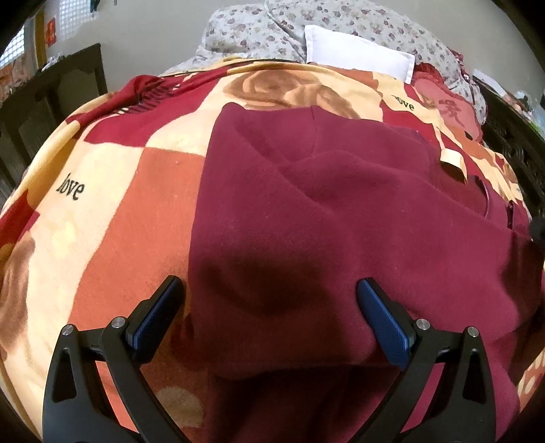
Operator: Let me check the distance from the surface at (303, 102) to the surface at (431, 305).
Robot: That's roughly 236mm.
Operator: Give me the depth of the surface at (100, 151).
Robot: Depth: 148mm.
Operator: The surface at (123, 185) and the surface at (250, 380): which one is nearer to the camera?
Robot: Pretty sure it's the surface at (250, 380).
Operator: Determine the distance from the surface at (227, 195) to the surface at (123, 185).
Robot: 99mm
Operator: how far away is the surface at (303, 102) from the camera in this shot
Robot: About 217mm from the camera.
Operator: Is the surface at (227, 195) in excess of 47mm from the lens?
Robot: yes
